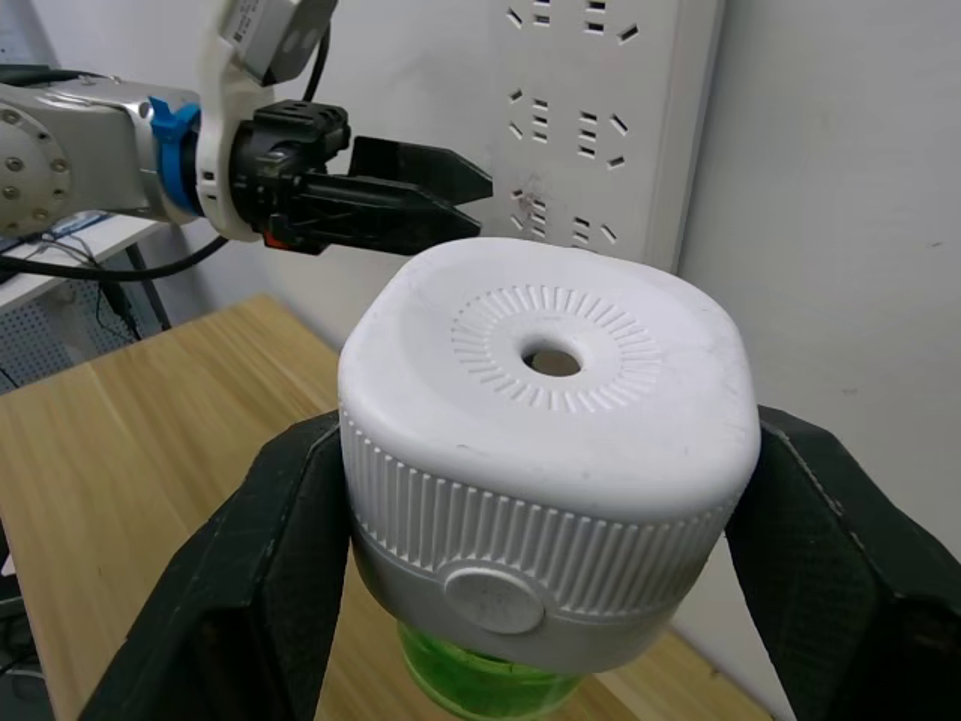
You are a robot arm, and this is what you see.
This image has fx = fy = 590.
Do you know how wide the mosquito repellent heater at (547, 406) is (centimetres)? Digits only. 5.4
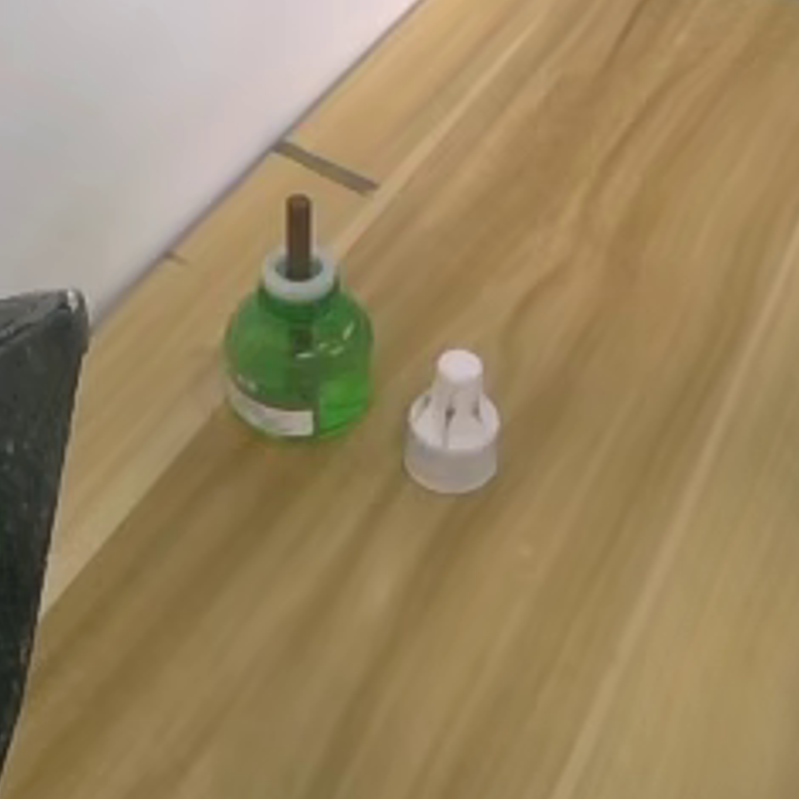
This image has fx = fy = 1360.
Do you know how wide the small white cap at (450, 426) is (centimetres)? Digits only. 2.7
